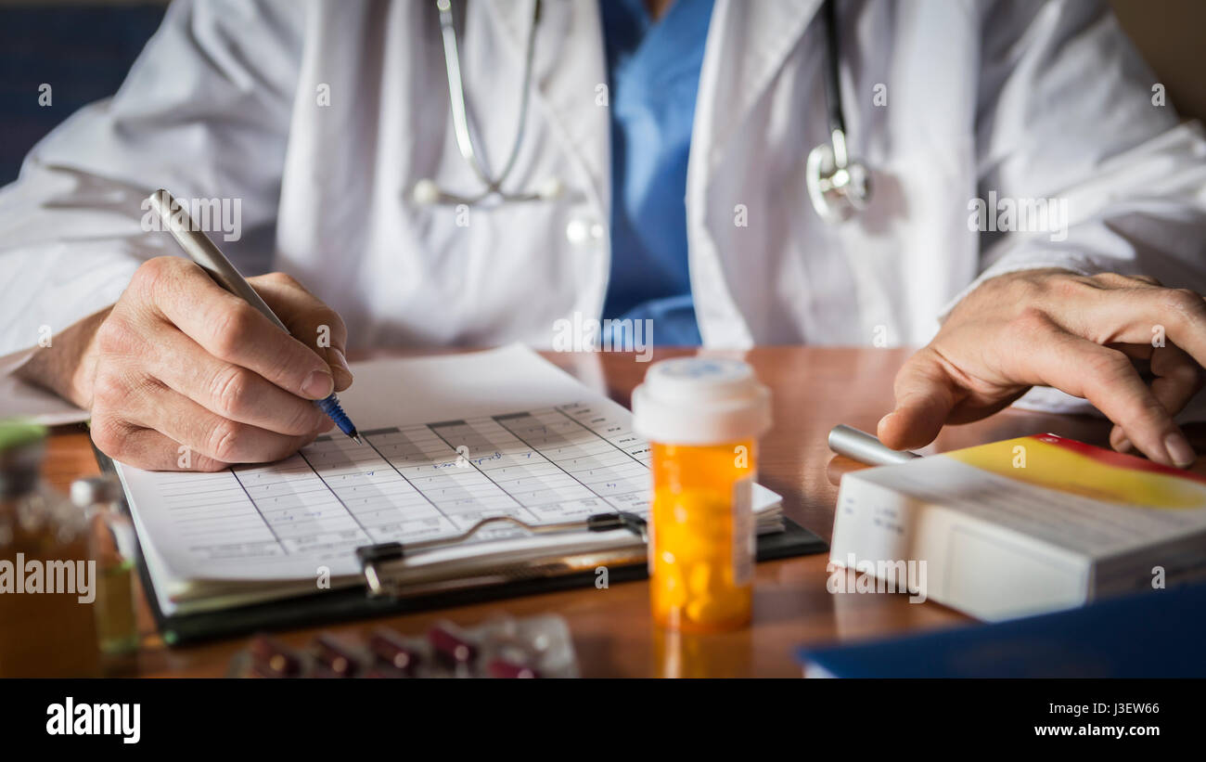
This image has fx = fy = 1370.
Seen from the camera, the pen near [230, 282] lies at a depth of 55.5 cm.
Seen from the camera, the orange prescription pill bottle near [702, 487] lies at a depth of 41.7 cm.
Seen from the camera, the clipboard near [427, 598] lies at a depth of 44.8 cm.
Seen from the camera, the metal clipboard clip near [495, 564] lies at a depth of 46.0 cm.
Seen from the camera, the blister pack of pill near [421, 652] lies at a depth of 38.6 cm.
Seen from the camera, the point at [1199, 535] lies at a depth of 42.7 cm.
